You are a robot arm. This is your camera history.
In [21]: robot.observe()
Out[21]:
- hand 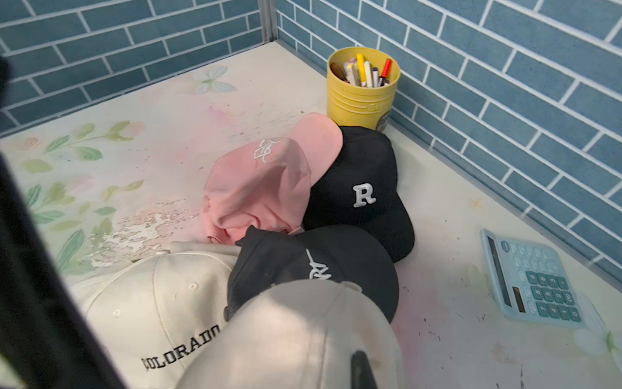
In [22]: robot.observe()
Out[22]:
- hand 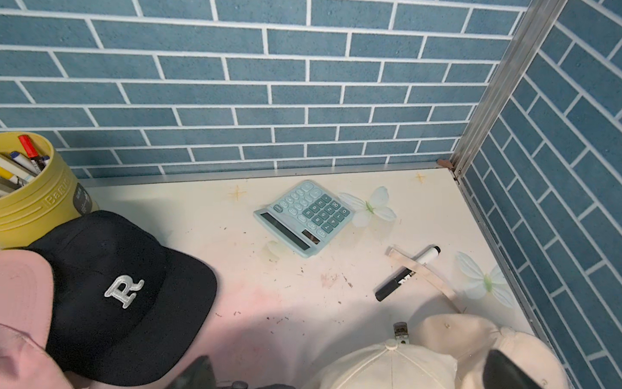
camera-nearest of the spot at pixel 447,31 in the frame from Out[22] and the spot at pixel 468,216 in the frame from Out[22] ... spot at pixel 447,31 in the frame from Out[22]
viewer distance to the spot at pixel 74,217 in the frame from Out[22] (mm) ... 427
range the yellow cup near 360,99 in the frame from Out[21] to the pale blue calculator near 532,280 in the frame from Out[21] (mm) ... 360
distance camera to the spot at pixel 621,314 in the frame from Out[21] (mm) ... 384
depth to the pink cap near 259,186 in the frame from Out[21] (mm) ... 392
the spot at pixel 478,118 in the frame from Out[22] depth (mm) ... 572
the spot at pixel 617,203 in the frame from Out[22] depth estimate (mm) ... 353
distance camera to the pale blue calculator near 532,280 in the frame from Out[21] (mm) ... 395
